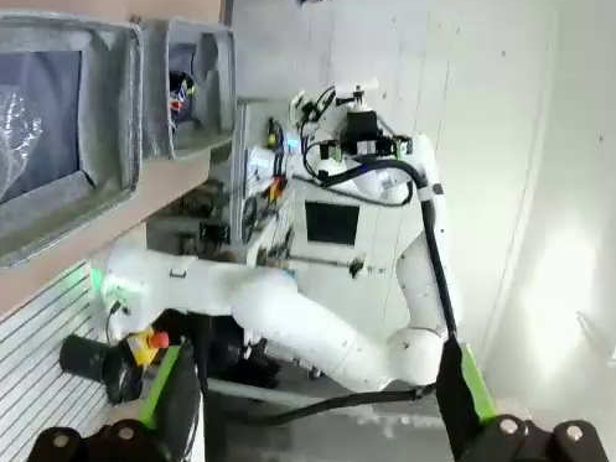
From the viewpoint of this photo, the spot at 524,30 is 307 cm away.
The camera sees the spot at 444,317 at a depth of 81 cm.
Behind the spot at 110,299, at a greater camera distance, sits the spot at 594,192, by 160 cm.
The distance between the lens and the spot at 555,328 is 274 cm.
